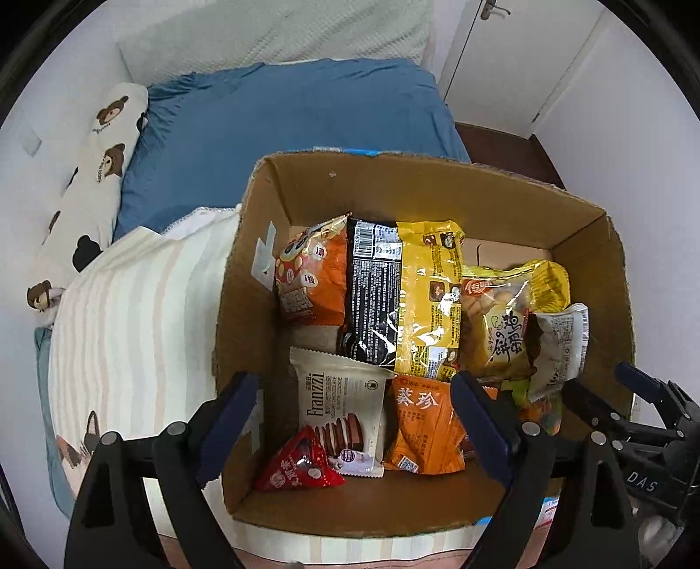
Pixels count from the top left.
Comparing how far the blue quilt at (285, 131) and the striped blanket at (131, 328) are from the camera, the farther is the blue quilt.
Measured in 3D, the distance from the yellow-black pack at (406, 298) to the open cardboard box at (437, 192) is 3.6 inches.
In camera coordinates, the yellow-black pack at (406, 298) has a depth of 8.4 inches.
The distance between the lens and the red triangular packet at (297, 468) is 6.3 inches.
The estimated depth of the white Franzzi cookie pack at (337, 402) from the camera is 7.1 inches.
As the crow flies, the point at (400, 145) to the red triangular packet at (297, 468) is 33.1 inches.
